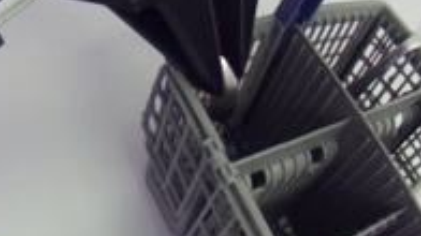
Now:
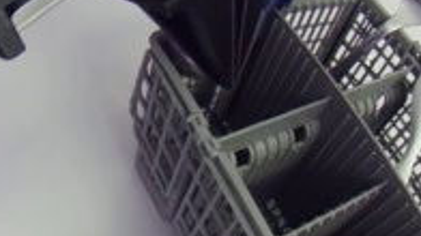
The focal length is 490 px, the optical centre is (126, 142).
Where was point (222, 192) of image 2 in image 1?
[236, 217]
